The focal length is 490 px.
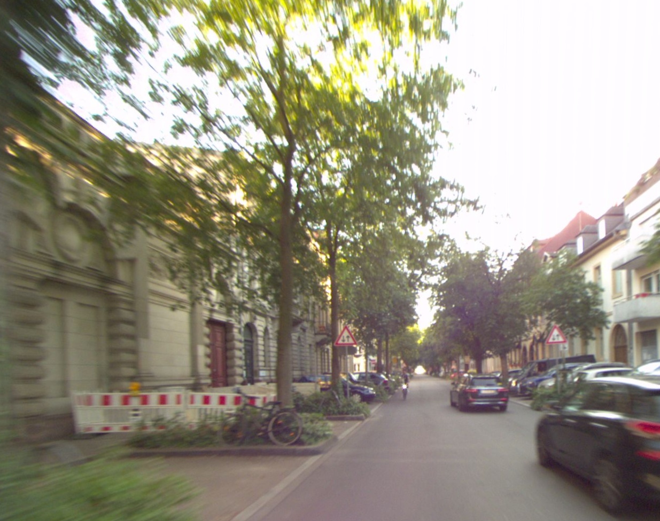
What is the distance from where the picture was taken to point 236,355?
2283 centimetres

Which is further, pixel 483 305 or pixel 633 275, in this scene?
pixel 483 305

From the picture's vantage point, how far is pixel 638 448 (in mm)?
3691

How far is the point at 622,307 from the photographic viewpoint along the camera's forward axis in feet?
72.1

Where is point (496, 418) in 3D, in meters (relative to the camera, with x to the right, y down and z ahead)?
(5.61, 5.23, 15.14)

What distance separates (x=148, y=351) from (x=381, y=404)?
495 inches

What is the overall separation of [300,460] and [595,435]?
227 inches

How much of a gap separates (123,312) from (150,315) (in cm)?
143

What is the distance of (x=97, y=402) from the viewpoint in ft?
38.7

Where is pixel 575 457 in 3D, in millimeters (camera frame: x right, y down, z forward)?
(3005, 2363, 5226)

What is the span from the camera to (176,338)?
1796cm

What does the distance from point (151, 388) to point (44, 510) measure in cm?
1163

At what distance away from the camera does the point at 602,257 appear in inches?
1100

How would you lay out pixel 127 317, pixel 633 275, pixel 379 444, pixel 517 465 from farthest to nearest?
pixel 633 275, pixel 127 317, pixel 379 444, pixel 517 465

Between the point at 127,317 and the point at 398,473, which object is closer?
the point at 398,473

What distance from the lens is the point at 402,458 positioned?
8730 mm

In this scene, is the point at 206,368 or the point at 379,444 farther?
the point at 206,368

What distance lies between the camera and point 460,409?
17.1m

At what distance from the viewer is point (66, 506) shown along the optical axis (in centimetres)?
363

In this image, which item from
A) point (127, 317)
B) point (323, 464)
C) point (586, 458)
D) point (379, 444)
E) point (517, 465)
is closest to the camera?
point (586, 458)

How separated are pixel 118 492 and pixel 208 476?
14.4 feet

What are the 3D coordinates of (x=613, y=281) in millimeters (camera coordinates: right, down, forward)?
(16234, 958, 26063)

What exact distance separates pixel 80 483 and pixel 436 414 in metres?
15.0
